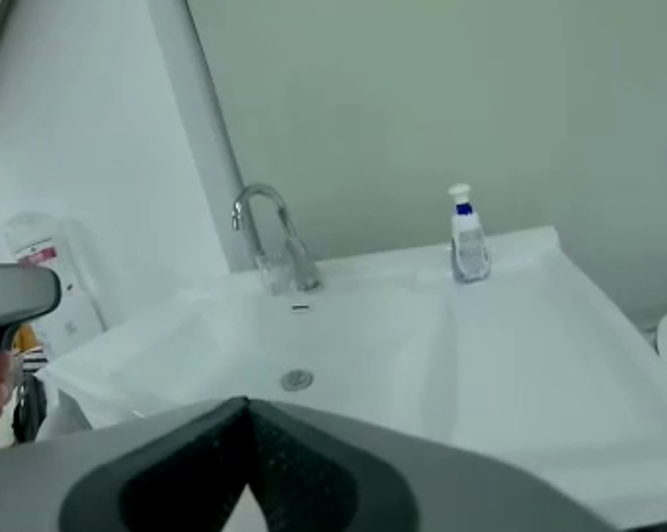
[request] Guess how far point (18, 225) is from the lens.
[reply] About 35.7 inches
[request] Tell me which of point (137, 213) and point (332, 57) is more distant from the lens.
[reply] Point (137, 213)
[request] Looking at this photo, what's the depth of point (400, 106)?
[reply] About 26.9 inches
[request] Which object, point (43, 285) or point (67, 76), has more distance to the camera?
[reply] Point (67, 76)
[request] Distance of point (141, 322) from the lens?
[reply] About 26.5 inches
[request] Quick check: how far is point (18, 225) from point (141, 322)?
[reply] About 42.6 inches
